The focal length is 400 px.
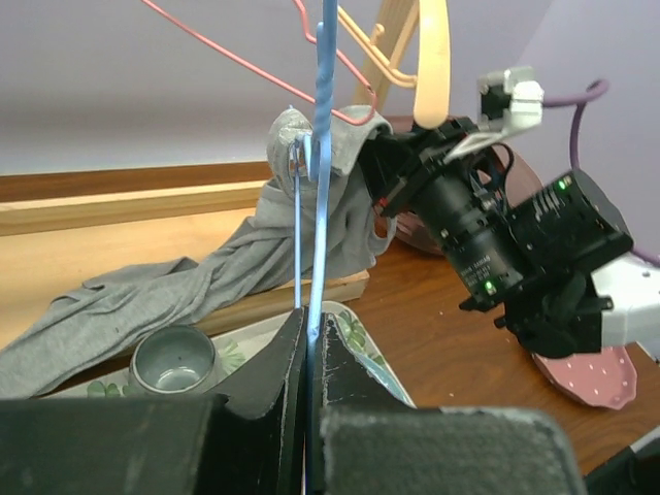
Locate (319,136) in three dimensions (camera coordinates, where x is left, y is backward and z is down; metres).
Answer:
(0.005, -0.121, -0.034)

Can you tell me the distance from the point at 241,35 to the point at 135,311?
18.57 inches

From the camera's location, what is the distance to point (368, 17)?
711 millimetres

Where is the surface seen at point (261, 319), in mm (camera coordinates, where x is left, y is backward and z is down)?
(105, -559, 95)

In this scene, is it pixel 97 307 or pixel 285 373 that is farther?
pixel 97 307

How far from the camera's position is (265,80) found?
72.8 cm

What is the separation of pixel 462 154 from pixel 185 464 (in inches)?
12.03

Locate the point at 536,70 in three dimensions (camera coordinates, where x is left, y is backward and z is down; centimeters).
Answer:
(-45.9, -91.1, -41.3)

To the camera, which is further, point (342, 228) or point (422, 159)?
point (342, 228)

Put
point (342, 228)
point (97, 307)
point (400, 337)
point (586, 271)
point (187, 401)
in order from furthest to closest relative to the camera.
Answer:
point (400, 337) > point (97, 307) > point (342, 228) > point (586, 271) > point (187, 401)

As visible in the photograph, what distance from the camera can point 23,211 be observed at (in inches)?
21.02

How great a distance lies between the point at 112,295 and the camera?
0.450 m

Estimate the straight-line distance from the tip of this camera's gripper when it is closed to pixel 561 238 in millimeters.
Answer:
211

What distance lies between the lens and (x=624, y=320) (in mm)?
309

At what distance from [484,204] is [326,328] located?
0.242 meters

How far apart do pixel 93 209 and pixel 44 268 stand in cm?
10.2

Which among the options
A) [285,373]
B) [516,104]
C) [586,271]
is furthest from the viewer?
[586,271]

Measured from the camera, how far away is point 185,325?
439mm

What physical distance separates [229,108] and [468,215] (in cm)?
56.8

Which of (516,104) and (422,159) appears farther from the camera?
(422,159)

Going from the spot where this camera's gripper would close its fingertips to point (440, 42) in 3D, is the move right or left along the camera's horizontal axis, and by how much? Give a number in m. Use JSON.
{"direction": "right", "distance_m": 0.074}

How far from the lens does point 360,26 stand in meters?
0.716

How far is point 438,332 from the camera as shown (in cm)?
64.2

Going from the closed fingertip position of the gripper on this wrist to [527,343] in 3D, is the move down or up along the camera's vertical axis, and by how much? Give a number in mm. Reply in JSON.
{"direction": "down", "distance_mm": 53}

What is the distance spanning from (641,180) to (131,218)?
91.4cm

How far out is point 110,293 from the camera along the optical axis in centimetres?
45.0

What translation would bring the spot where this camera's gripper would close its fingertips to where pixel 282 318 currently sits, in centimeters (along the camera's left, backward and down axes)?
(6.9, -41.9, 7.1)
